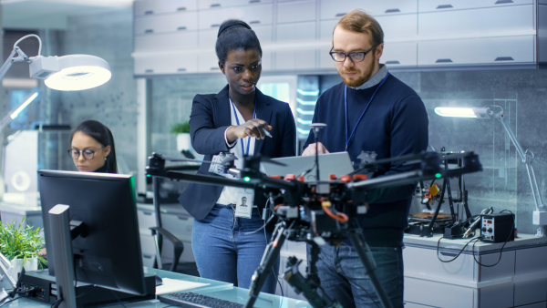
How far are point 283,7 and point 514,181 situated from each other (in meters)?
2.10

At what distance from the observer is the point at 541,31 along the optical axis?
121 inches

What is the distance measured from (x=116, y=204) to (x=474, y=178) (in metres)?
2.89

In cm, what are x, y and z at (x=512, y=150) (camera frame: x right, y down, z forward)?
(157, -2, 348)

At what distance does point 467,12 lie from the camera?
3.30 meters

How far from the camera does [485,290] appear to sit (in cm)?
296

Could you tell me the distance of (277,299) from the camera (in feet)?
5.50

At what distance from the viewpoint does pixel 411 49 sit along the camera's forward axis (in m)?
3.52

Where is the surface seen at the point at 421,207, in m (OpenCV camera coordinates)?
(1.01, 0.36, 3.61)

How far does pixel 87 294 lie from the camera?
61.7 inches

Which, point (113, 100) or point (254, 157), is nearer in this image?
point (254, 157)

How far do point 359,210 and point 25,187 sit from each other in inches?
162

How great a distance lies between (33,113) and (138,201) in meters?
2.24

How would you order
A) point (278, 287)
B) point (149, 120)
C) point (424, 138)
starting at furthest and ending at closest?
point (149, 120) → point (278, 287) → point (424, 138)

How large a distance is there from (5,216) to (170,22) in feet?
7.12

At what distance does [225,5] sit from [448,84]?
195 centimetres

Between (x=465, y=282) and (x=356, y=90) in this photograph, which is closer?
(x=356, y=90)

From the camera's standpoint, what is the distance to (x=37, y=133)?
4.31 metres

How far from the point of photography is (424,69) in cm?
351

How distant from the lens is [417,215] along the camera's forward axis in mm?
3445

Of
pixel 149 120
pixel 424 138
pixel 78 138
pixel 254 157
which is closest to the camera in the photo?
pixel 254 157

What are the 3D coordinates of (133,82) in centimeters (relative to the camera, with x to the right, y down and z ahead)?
(-152, -78, 578)

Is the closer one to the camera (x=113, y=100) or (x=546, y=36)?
(x=546, y=36)
